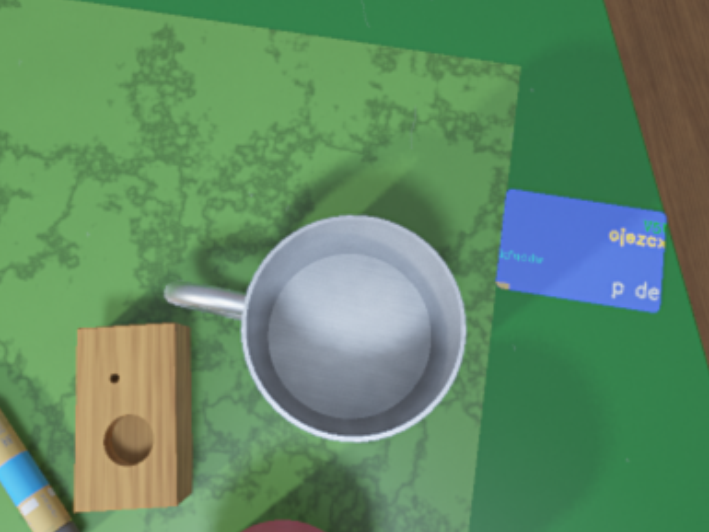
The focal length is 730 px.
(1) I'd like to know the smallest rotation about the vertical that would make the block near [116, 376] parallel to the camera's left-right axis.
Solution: About 87 degrees.
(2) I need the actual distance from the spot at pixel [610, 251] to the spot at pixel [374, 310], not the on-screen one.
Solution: About 13.0 centimetres.
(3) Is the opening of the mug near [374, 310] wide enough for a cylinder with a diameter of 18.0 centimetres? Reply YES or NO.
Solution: NO.
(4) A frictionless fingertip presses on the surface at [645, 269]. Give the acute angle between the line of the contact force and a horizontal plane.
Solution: About 90 degrees.
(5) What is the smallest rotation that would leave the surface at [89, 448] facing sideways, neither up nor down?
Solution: About 90 degrees.
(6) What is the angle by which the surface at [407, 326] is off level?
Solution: About 0 degrees.
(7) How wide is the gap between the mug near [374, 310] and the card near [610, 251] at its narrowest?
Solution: About 3.9 centimetres.
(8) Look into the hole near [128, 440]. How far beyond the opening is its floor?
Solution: About 1.3 centimetres.
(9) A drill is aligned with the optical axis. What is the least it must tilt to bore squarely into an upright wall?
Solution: About 82 degrees.
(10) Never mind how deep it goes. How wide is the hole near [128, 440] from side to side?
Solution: About 2.3 centimetres.
